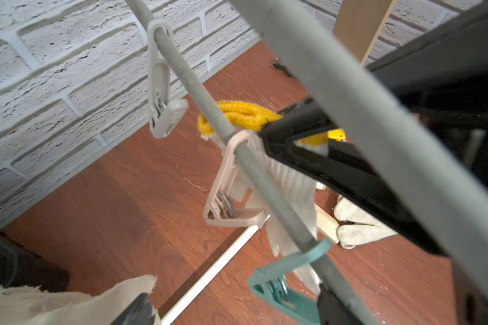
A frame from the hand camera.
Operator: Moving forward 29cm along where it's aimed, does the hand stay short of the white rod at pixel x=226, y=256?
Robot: No
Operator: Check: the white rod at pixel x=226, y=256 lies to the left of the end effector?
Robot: Yes
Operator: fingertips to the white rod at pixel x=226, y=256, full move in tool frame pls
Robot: 1.8cm to the left, 17.1cm down, 18.9cm forward
